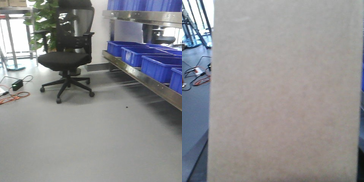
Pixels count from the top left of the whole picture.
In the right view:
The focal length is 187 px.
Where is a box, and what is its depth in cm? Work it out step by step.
Location: (285, 94)
Endpoints: (210, 88), (360, 93)
Span in pixels = √((360 − 210)² + (93 − 88)²) = 150 px
Actual span ≈ 5.7 cm
Distance from the camera = focal length × actual span / span in pixels = 187 × 5.7 / 150 = 7.1 cm
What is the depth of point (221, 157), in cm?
7.3
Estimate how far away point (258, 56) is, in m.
0.07
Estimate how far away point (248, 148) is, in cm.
7.2
